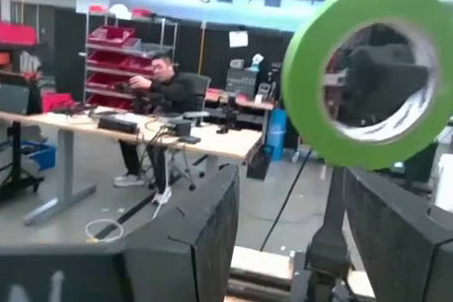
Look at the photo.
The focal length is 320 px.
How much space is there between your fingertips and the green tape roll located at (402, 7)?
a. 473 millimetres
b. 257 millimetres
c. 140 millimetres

c. 140 millimetres

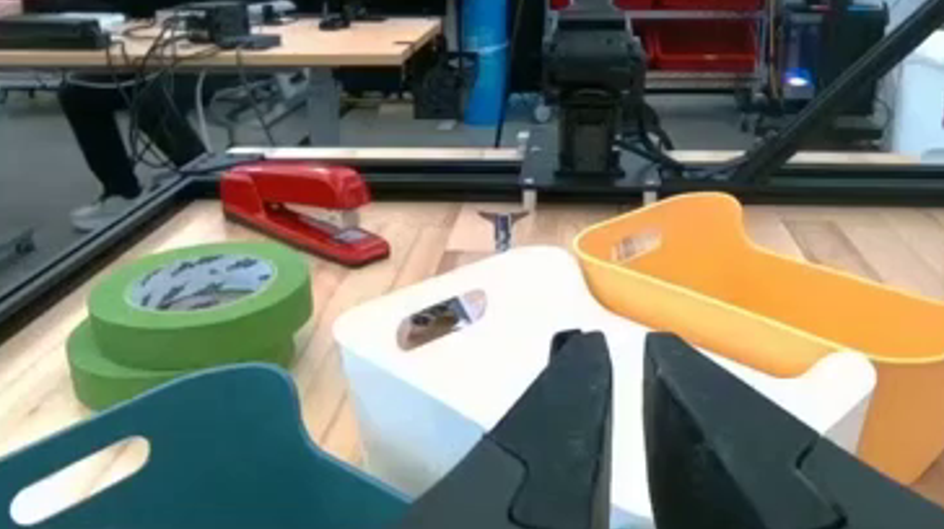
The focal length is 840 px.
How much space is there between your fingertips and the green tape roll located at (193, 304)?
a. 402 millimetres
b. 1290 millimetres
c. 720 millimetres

a. 402 millimetres

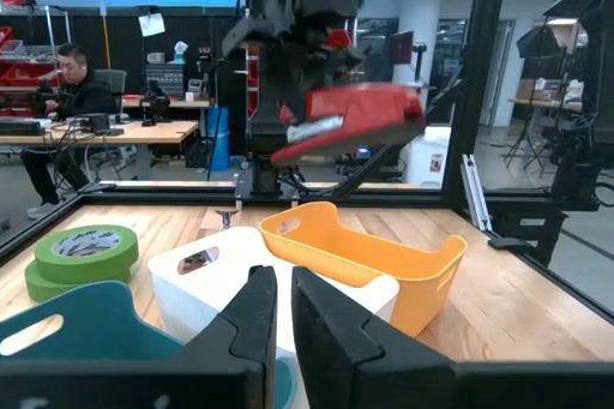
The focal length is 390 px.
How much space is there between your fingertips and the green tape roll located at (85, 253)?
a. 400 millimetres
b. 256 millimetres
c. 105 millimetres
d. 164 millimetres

a. 400 millimetres

